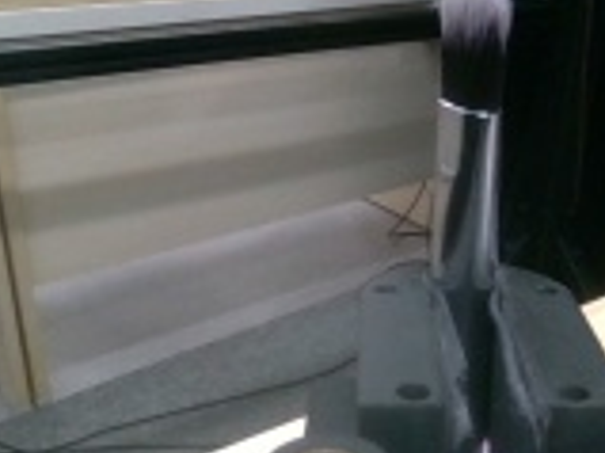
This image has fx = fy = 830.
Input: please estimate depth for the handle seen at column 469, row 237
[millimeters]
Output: Approximately 97 mm
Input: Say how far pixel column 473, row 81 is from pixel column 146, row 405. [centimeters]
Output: Approximately 160.3 cm
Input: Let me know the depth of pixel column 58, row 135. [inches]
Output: Approximately 56.4 in
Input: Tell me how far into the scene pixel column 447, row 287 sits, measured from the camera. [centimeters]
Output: Approximately 10.1 cm
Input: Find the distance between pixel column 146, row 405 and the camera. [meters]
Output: Approximately 1.620 m
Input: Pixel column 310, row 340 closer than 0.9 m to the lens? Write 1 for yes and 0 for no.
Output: 0
